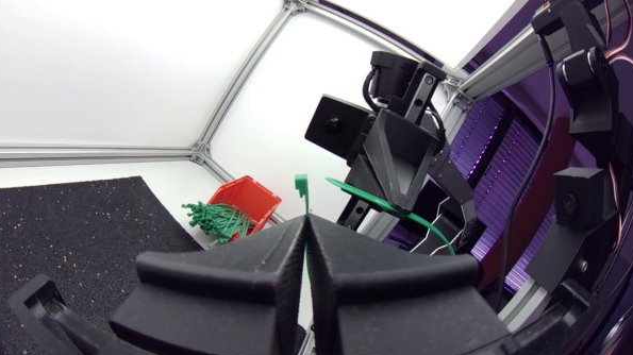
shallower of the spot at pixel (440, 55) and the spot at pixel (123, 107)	The spot at pixel (123, 107)
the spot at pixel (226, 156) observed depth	91.3 centimetres
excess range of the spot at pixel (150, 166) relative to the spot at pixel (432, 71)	48.7 centimetres
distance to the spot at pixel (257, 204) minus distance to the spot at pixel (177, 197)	14.6 centimetres
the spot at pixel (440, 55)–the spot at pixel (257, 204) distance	76.1 centimetres
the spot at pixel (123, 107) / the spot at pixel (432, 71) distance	71.1 centimetres
